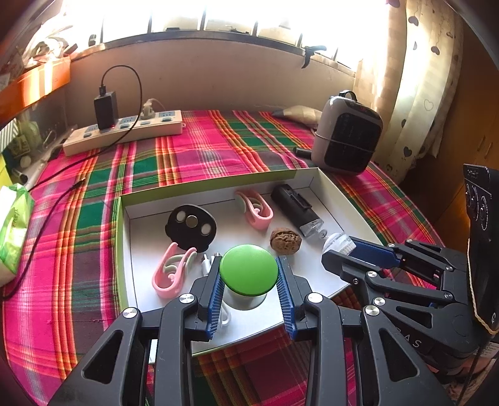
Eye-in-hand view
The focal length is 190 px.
the green domed lid is the destination; in depth from the camera, the charger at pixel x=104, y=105 goes closer
Relative to the green domed lid, the charger is on the left in the image.
In image terms, the vertical direction the charger must move to reach the green domed lid is down.
